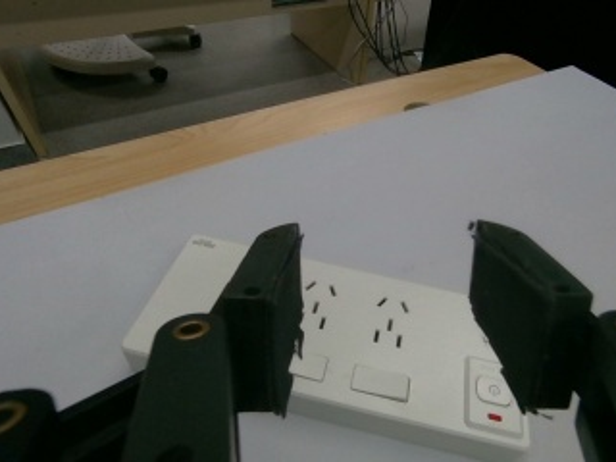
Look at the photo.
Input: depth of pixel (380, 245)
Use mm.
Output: About 310 millimetres from the camera.
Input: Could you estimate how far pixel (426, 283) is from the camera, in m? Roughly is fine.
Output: 0.29 metres or so.
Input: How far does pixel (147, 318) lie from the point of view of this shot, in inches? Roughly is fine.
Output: It's roughly 9 inches from the lens.
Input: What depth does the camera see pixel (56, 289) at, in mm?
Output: About 279 millimetres.
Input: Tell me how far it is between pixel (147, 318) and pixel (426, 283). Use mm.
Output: Close to 178 millimetres.
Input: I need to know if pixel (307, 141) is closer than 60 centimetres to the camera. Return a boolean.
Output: true
